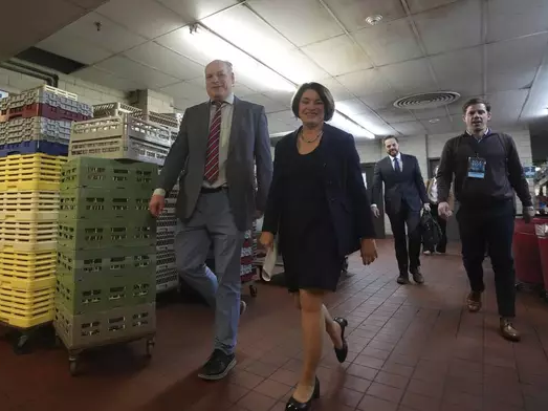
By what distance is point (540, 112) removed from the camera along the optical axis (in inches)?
310

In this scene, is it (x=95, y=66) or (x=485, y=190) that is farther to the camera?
(x=95, y=66)

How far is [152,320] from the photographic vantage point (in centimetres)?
195

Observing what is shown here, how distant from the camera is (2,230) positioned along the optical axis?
2150 mm

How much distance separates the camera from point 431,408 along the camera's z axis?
4.71 feet

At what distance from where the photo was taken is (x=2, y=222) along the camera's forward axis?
2.15 metres

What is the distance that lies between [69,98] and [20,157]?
579 mm

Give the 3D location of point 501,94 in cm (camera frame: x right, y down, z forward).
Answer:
(436, -212, 648)

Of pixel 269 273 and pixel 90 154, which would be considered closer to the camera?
pixel 269 273

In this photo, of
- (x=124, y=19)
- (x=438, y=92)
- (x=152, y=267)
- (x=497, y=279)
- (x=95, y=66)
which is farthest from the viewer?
(x=438, y=92)

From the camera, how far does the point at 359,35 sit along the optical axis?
4.15 m

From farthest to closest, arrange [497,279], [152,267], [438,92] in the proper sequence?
[438,92]
[497,279]
[152,267]

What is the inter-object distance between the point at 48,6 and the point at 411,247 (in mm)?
4438

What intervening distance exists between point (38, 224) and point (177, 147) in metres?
1.04

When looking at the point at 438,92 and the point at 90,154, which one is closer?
the point at 90,154

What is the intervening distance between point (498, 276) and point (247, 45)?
378 cm

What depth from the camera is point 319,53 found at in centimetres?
465

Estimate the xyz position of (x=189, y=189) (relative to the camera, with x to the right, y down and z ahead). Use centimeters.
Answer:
(-46, -9, 180)

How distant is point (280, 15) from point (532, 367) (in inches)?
147

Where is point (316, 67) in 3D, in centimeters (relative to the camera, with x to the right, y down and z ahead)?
(65, -212, 512)

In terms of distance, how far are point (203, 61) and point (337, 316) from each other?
3.89m

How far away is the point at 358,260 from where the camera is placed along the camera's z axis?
5873 millimetres

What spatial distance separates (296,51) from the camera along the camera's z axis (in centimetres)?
457
